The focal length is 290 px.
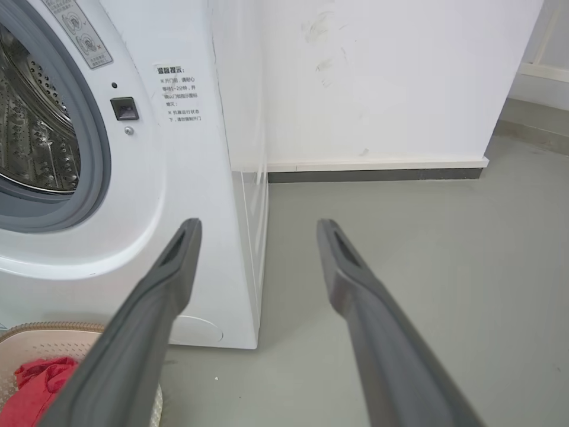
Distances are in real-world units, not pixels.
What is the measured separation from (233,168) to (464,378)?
54.1 cm

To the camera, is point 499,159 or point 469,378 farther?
point 499,159

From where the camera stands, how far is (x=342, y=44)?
743 millimetres

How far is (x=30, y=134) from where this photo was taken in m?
0.600

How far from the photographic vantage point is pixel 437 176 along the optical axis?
98.5 centimetres

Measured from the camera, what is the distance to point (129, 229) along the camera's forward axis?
370 millimetres

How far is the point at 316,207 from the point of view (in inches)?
35.97

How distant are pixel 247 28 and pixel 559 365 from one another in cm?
77.6

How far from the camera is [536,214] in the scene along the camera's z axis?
85.1cm

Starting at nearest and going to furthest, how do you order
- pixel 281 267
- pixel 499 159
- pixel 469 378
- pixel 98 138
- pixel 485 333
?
1. pixel 98 138
2. pixel 469 378
3. pixel 485 333
4. pixel 281 267
5. pixel 499 159

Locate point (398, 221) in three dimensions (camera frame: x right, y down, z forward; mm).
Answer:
(314, 21, 848)

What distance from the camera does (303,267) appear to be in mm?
733

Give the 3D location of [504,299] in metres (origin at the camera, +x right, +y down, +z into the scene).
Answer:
(0.459, 0.180, 0.648)

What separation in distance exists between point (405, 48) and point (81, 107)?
29.84 inches

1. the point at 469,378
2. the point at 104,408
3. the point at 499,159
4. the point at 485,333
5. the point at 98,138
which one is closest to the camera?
the point at 104,408

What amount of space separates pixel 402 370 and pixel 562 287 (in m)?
0.838

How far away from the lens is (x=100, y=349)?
6.0cm

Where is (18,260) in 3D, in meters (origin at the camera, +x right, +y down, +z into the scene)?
(-0.422, 0.075, 0.413)

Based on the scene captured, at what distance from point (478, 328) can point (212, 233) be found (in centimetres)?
56.5

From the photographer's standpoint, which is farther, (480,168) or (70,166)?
(480,168)

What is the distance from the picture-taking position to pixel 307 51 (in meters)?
0.755

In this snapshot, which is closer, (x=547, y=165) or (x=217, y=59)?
(x=217, y=59)

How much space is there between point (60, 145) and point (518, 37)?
113.4 centimetres
